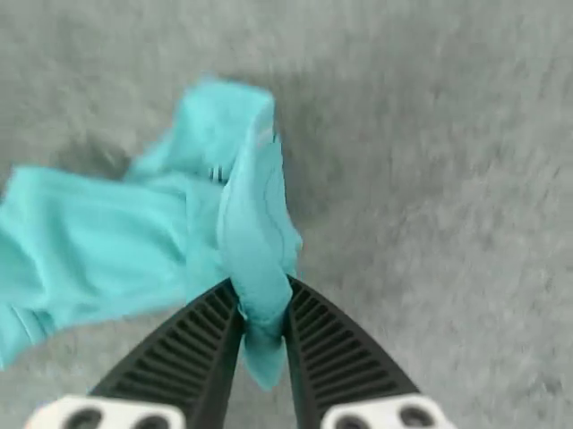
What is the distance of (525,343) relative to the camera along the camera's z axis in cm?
31.0

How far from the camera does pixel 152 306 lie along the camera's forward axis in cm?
24.2

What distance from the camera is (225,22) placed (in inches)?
11.15

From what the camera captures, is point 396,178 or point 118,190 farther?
point 396,178

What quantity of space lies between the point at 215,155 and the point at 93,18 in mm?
141

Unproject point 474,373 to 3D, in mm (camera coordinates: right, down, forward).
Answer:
(135, 120, 307)

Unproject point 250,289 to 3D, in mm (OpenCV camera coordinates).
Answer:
(-13, 22, 118)

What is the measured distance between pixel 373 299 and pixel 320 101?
0.150 meters

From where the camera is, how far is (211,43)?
0.926 feet

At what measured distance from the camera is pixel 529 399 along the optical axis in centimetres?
31.2

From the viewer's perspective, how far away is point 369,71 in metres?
0.293

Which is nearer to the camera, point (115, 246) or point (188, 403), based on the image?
point (188, 403)

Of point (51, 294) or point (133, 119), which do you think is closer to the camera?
point (51, 294)

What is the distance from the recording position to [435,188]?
29.9 centimetres

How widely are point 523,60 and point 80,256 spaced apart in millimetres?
330

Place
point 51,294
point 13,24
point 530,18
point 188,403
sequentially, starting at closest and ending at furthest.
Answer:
1. point 188,403
2. point 51,294
3. point 13,24
4. point 530,18

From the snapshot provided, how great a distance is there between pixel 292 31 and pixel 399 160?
0.120 meters

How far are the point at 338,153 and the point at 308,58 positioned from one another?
0.232 feet

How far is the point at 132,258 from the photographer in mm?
221

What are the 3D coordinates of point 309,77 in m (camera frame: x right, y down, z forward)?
(0.010, -0.099, 0.289)

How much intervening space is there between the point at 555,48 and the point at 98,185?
1.100 ft

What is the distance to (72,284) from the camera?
21.4cm

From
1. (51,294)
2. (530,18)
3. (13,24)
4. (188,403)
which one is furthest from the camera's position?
(530,18)
